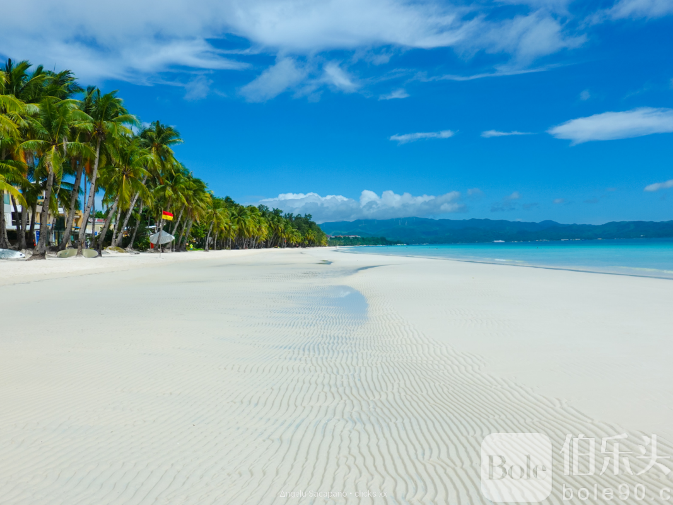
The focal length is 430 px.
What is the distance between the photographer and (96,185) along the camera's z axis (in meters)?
33.1

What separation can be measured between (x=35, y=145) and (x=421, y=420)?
94.1 ft

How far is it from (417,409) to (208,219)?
6140 centimetres

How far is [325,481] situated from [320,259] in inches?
1618

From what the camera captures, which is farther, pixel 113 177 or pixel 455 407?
pixel 113 177

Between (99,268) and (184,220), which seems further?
(184,220)

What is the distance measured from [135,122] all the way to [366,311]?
88.7ft

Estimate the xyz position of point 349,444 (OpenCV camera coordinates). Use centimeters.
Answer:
(9, 141, 313)

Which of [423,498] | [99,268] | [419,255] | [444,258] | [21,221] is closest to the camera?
[423,498]

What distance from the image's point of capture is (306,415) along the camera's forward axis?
3.66 metres

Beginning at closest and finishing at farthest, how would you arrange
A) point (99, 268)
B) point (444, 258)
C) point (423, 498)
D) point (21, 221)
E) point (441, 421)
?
point (423, 498), point (441, 421), point (99, 268), point (21, 221), point (444, 258)

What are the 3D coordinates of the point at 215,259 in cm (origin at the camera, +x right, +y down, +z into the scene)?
(-1073, 64, 3754)

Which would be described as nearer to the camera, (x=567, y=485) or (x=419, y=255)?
(x=567, y=485)

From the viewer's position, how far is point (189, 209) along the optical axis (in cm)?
5145

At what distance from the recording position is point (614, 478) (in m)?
2.76

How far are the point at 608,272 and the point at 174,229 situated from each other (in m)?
43.1

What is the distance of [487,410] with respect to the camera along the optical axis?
3830mm

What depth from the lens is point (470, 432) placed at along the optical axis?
337cm

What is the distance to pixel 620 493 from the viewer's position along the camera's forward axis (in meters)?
2.63

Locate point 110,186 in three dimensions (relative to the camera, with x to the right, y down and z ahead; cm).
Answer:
(-1783, -519, 3332)

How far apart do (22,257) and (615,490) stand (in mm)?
30580

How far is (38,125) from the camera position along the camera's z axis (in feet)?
81.8

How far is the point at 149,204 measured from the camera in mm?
36927
